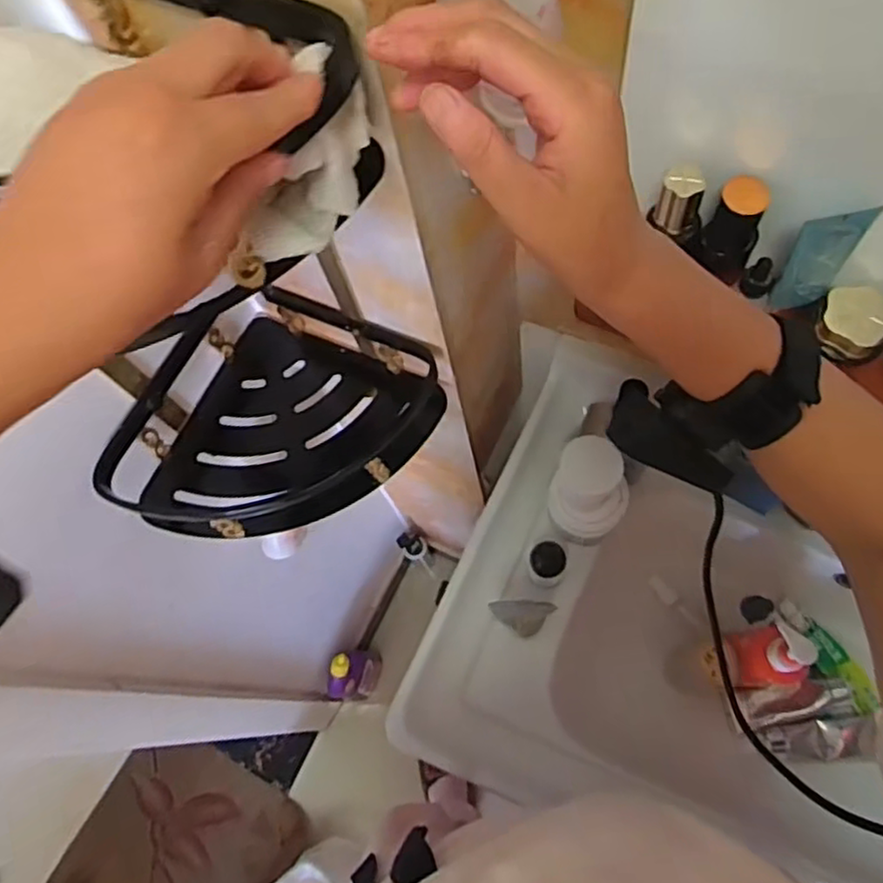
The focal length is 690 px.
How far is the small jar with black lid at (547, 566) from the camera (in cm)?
74.4
